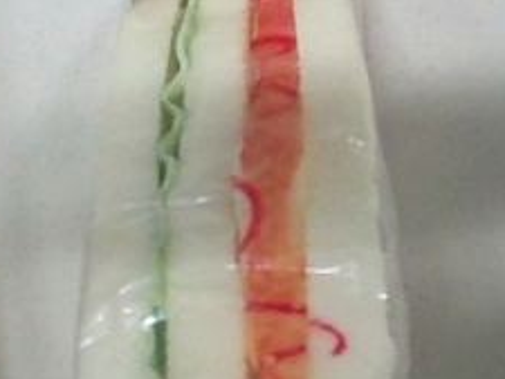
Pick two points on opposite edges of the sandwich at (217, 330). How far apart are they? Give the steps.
True span ≈ 5.0 cm
Edge pixels: (80, 332), (408, 328)
Span in pixels = √((408 − 80)² + (332 − 328)²) = 328 px
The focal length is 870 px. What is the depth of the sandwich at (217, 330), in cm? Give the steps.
Depth = focal length × true span / span in pixels = 870 × 5.0 / 328 = 13.3 cm
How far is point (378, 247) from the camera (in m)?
0.13
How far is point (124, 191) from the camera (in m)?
0.14
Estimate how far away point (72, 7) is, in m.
0.19
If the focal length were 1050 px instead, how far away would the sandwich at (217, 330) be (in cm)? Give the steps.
Depth = focal length × true span / span in pixels = 1050 × 5.0 / 328 = 16.0 cm
